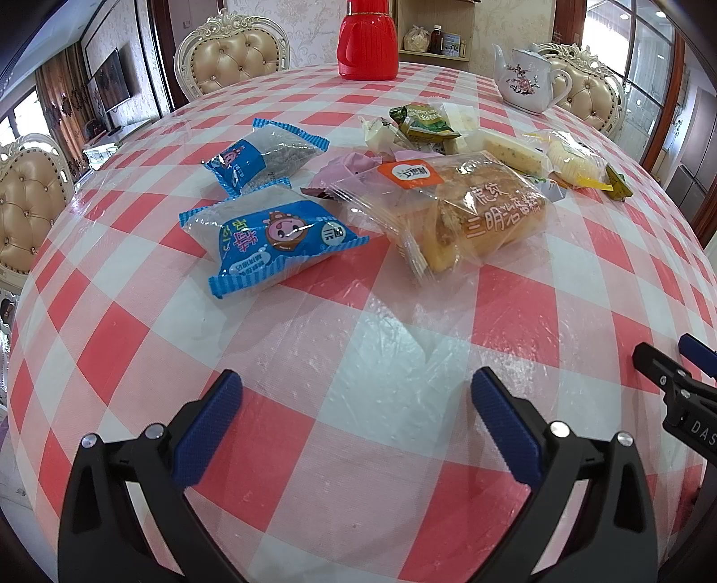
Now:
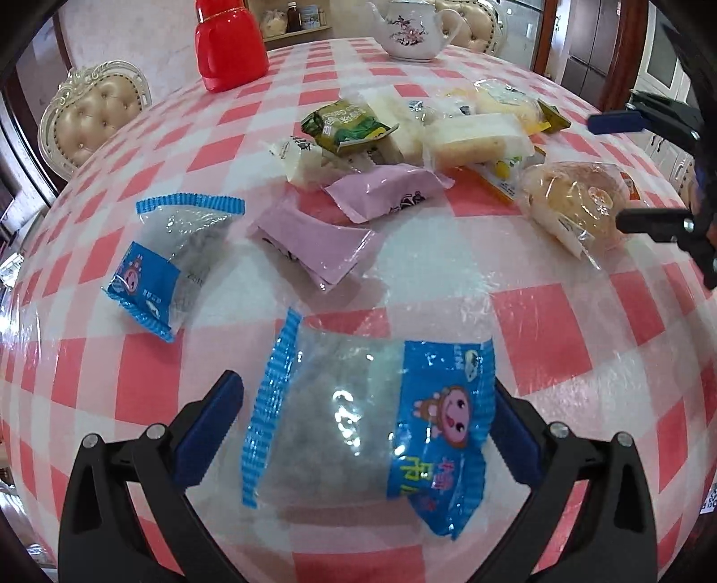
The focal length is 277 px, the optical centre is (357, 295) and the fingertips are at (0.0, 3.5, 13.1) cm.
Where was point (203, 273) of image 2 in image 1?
[279, 177]
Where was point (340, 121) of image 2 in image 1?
[420, 117]
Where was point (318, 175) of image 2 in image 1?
[389, 148]
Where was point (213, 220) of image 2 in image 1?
[303, 146]
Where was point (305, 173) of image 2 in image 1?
[380, 144]
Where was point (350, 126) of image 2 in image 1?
[426, 123]
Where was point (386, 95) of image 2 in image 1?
[464, 112]
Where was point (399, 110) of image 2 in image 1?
[469, 126]
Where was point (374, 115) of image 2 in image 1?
[448, 121]
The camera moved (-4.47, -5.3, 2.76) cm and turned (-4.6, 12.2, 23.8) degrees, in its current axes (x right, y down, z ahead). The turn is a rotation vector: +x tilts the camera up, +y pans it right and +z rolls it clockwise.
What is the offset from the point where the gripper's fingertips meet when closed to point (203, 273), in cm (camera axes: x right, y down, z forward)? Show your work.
Same point in image 1: (279, 177)
Lens distortion: too large to triangulate
Depth by eye: about 14.3 cm
Right of the camera: about -9.0 cm
Down from the camera: about -1.3 cm
Offset = (right, down, depth) - fingertips = (-9.0, -1.3, 14.3) - (0.0, 3.5, 13.1) = (-9.0, -4.8, 1.2) cm
Would closing now pinch that exact spot? no
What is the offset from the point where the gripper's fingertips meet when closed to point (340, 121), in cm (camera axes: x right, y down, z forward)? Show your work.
Same point in image 1: (420, 117)
Lens distortion: large, but it has little effect on this depth
With the camera's turn undone = (420, 117) rotated by (4.6, -12.2, -23.8) degrees = (277, 85)
Shift in x = 277 - 340 = -63 px
Pixels from centre = 277 - 357 = -80 px
Depth = (focal length * move right - pixels from centre * move ahead) / shift = (277 * (-4.47) - (-80) * 2.76) / (-63) = (-1238.19 - (-220.8)) / (-63) = -1017.39 / (-63) = 16.1 cm
Right of the camera: about -1.1 cm
Down from the camera: about -11.8 cm
Offset = (right, down, depth) - fingertips = (-1.1, -11.8, 16.1) - (0.0, 3.5, 13.1) = (-1.1, -15.3, 3.0) cm
Would closing now pinch that exact spot? no
